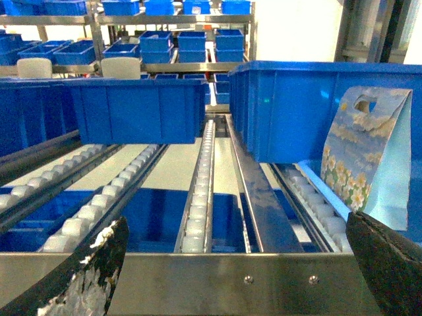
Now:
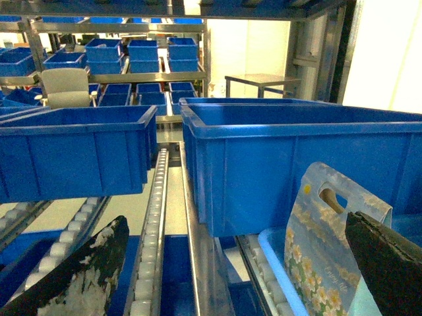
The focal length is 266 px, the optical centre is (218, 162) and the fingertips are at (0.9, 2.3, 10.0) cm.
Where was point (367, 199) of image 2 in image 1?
[392, 92]
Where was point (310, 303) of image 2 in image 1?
[340, 196]
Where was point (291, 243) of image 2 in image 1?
[327, 157]
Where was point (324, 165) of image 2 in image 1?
[360, 86]
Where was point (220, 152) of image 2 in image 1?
[270, 84]
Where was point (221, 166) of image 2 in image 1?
[270, 97]
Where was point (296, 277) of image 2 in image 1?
[330, 183]
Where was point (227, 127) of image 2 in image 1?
[277, 61]
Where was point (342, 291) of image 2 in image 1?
[367, 171]
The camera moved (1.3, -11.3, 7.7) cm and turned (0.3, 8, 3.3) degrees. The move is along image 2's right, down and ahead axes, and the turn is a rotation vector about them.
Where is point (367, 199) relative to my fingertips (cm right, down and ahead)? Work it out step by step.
In image 1: (392, 92)
Lens distortion: small
Without the rotation = (392, 92) rotated by (-0.3, -8, -3.3) degrees = (339, 90)
Parallax in y = 90 - 199 = -109 px
Pixels from centre = 90 - 162 = -72 px
Depth = (focal length × move down - pixels from centre × move ahead) / parallax = (266 × (-11.3) - (-72) × 7.7) / (-109) = (-3005.8 - (-554.4)) / (-109) = -2451.4 / (-109) = 22.5 cm
Right of the camera = (x - centre x) × depth / focal length = (367 - 218) × 22.5 / 266 = 12.6 cm
Down from the camera = (y - centre y) × depth / focal length = (199 - 162) × 22.5 / 266 = 3.1 cm
Offset = (right, down, depth) - fingertips = (12.6, 3.1, 22.5) - (0.9, 2.3, 10.0) = (11.7, 0.8, 12.5) cm
Between the fingers? no
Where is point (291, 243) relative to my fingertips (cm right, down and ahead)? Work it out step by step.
In image 1: (327, 157)
Lens distortion: small
Without the rotation = (327, 157) rotated by (-0.3, -8, -3.3) degrees = (285, 154)
Parallax in y = 154 - 243 = -89 px
Pixels from centre = 154 - 162 = -8 px
Depth = (focal length × move down - pixels from centre × move ahead) / parallax = (266 × (-11.3) - (-8) × 7.7) / (-89) = (-3005.8 - (-61.6)) / (-89) = -2944.2 / (-89) = 33.1 cm
Right of the camera ≈ 9.2 cm
Down from the camera ≈ 10.2 cm
Offset = (right, down, depth) - fingertips = (9.2, 10.2, 33.1) - (0.9, 2.3, 10.0) = (8.3, 7.9, 23.1) cm
Between the fingers? no
